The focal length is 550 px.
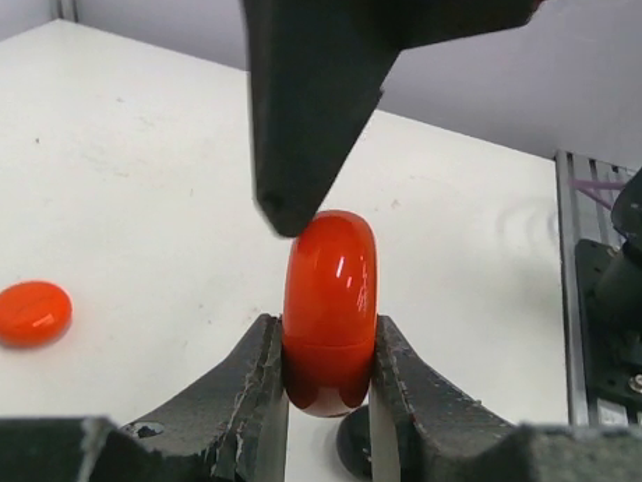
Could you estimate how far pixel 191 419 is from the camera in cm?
7.8

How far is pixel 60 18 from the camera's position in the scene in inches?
31.72

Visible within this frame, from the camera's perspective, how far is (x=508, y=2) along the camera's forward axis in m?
0.138

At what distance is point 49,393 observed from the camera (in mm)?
328

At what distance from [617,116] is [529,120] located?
4.08 inches

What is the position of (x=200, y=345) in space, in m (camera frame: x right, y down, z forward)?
(-0.082, 0.072, 0.373)

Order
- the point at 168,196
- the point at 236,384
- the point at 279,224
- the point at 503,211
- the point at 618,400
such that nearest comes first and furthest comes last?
the point at 236,384 < the point at 279,224 < the point at 618,400 < the point at 168,196 < the point at 503,211

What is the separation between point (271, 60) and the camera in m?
0.112

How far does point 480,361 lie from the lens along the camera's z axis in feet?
1.320

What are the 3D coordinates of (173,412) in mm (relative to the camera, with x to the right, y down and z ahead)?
(-22, 26, 81)

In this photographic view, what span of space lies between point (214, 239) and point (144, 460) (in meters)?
0.428

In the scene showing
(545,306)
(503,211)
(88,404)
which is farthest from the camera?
(503,211)

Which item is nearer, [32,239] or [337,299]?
[337,299]

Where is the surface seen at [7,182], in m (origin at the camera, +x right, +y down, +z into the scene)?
(-0.273, -0.051, 0.479)

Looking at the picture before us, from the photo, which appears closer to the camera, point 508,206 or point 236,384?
point 236,384

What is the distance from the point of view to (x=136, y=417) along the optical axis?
0.325 meters

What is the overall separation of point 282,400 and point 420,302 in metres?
0.337

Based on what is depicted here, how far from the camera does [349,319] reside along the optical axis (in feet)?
0.370

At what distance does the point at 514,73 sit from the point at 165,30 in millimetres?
483

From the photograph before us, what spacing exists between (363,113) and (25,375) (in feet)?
0.976

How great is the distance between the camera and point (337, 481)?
312 millimetres

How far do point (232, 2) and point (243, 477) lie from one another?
2.483 ft

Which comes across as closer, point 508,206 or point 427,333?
point 427,333
